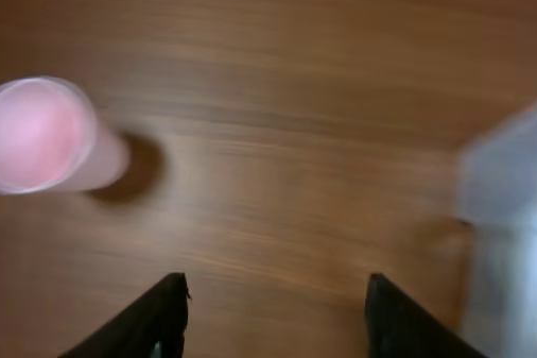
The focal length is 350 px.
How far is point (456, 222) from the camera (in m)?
0.291
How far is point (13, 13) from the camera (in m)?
0.326
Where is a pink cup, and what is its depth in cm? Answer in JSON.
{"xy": [29, 135], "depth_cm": 26.2}
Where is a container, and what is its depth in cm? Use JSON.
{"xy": [513, 220], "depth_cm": 28.8}
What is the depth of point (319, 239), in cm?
29.0
